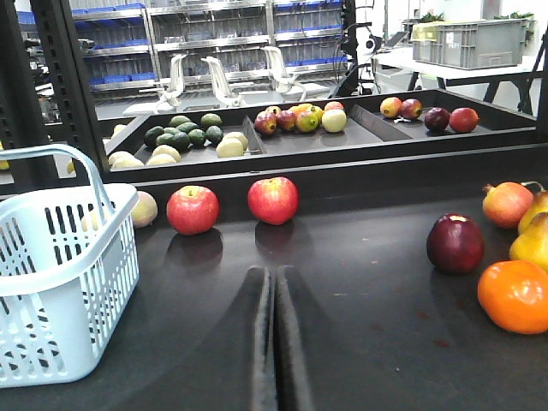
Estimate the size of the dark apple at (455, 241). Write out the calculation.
True span ≈ 8.4 cm
Endpoints: (455, 213), (455, 273)
Apparent span = 273 - 213 = 60 px
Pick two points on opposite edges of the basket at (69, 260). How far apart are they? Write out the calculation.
True span ≈ 25.9 cm
Endpoints: (69, 146), (69, 381)
Apparent span = 381 - 146 = 235 px
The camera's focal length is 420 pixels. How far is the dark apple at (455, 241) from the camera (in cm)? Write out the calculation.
Distance = focal length * true span / apparent span = 420 * 8.4 / 60 = 58.8 cm
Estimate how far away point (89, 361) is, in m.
0.475
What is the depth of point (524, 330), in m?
0.475
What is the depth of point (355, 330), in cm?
51.6
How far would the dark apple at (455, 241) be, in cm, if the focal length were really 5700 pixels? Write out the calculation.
Distance = focal length * true span / apparent span = 5700 * 8.4 / 60 = 798.0 cm
